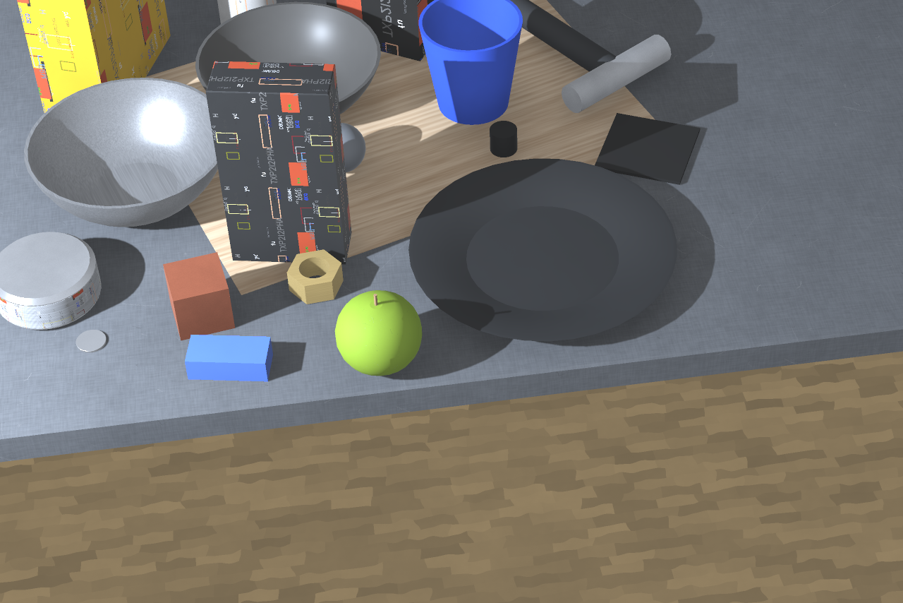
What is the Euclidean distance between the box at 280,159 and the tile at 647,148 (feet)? 1 ft
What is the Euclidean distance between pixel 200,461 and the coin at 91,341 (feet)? 3 ft
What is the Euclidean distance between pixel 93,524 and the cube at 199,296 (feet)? 3 ft
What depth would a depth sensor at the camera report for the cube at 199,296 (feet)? 5 ft
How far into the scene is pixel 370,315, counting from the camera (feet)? 5 ft
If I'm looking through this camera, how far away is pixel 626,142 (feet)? 5 ft
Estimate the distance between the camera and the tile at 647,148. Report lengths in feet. 5 ft
